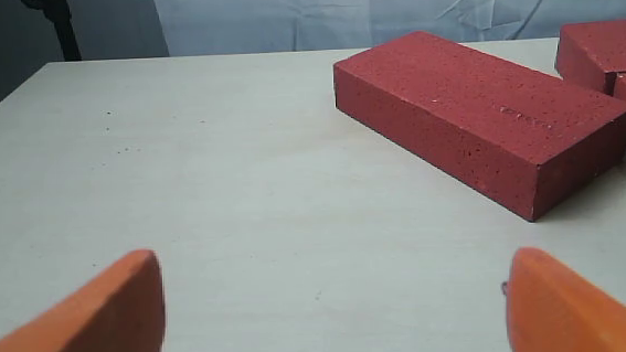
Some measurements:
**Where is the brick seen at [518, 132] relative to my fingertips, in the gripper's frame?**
In the end effector's own frame, reaching the brick seen at [518, 132] takes a move of 0.140 m right, 0.061 m down and 0.282 m forward.

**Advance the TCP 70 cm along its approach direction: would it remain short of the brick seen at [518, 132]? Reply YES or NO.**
NO.

